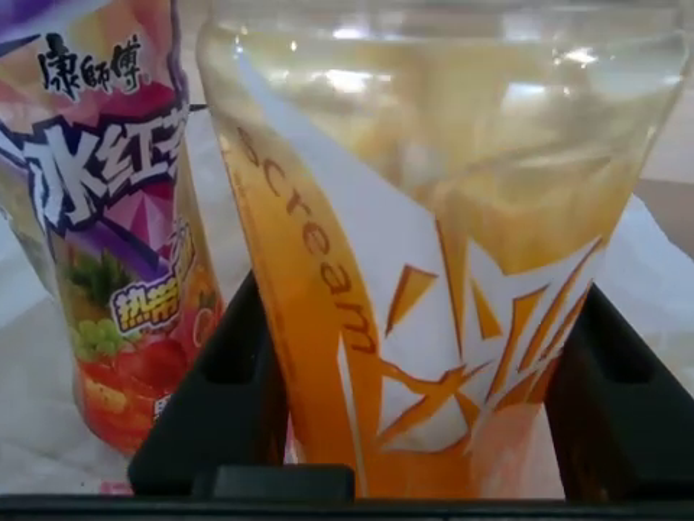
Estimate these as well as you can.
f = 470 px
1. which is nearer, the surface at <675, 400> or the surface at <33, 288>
the surface at <675, 400>
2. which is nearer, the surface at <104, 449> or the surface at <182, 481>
the surface at <182, 481>
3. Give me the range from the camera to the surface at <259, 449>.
7.4cm
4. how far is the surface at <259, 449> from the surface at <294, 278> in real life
2.7cm
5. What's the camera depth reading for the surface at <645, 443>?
6.5cm
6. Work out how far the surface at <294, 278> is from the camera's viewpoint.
7.0cm
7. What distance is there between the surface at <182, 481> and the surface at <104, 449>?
14.9cm
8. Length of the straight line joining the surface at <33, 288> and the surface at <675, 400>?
24.7cm
